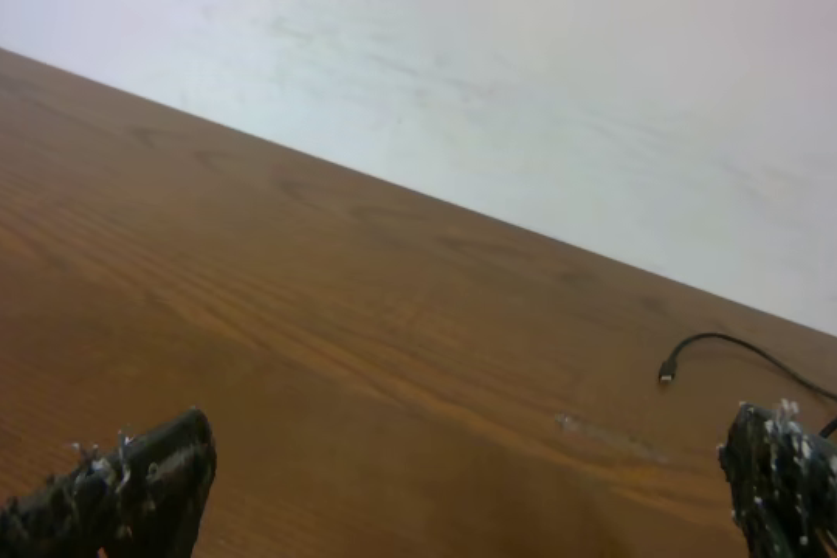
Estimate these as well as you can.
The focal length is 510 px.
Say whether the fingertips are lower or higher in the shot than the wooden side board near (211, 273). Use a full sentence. The fingertips are lower in the shot.
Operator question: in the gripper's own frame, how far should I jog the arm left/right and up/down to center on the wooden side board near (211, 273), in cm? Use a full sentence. In the end effector's frame, pointing the fingers straight at the wooden side board near (211, 273) calls for a shift of 20.6 centimetres left and 9.5 centimetres down.
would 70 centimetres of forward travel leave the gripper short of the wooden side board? no
